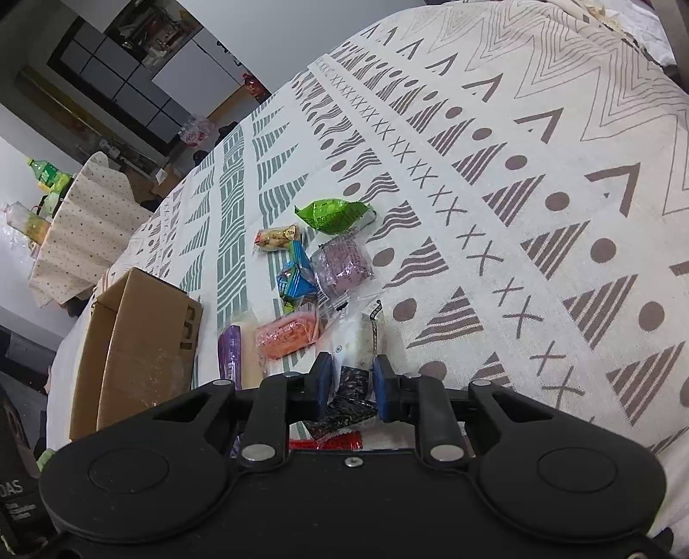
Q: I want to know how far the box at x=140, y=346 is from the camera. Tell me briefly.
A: Depth: 249 millimetres.
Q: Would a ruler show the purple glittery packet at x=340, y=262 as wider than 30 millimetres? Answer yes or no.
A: yes
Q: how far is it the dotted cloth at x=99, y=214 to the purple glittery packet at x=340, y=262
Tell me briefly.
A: About 1006 millimetres apart.
